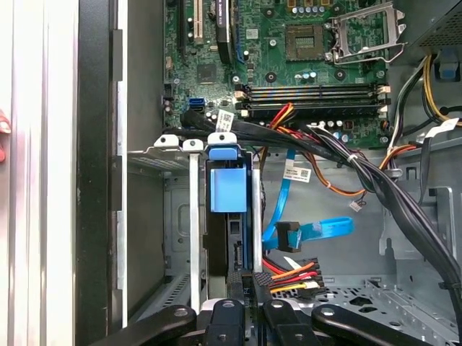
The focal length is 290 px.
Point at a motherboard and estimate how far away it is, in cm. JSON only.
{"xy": [246, 58], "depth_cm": 31.7}
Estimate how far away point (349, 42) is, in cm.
31.1
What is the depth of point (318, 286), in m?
0.18
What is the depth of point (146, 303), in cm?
23.2
